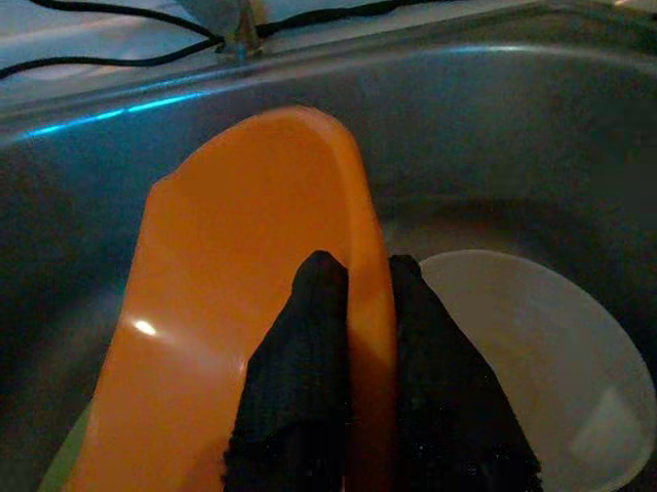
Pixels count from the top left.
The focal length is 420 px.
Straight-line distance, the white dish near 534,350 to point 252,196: 209 millimeters.
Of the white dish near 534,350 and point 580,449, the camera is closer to point 580,449.
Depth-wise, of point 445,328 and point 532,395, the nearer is point 445,328.
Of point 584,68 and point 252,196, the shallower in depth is point 252,196.
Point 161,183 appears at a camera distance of 194 millimeters.
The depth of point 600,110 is 249 millimeters.
